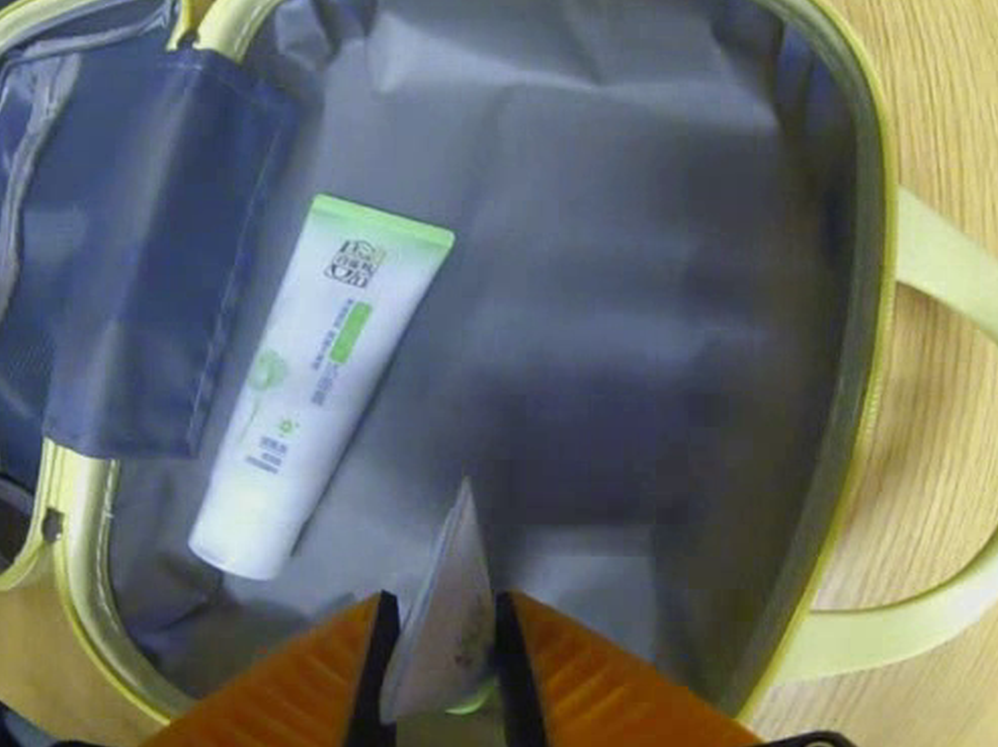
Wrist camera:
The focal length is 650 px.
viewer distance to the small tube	225 mm.
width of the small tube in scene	41 mm.
